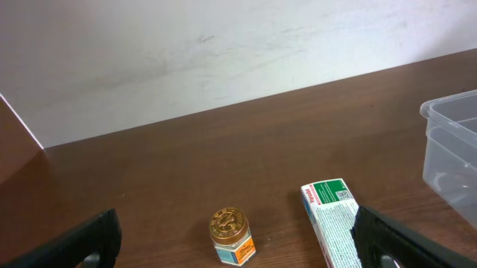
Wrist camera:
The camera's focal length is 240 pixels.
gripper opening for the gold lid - 38 millimeters
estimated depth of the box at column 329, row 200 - 267 millimeters
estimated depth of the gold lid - 241 millimeters
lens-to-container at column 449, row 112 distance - 258 millimeters
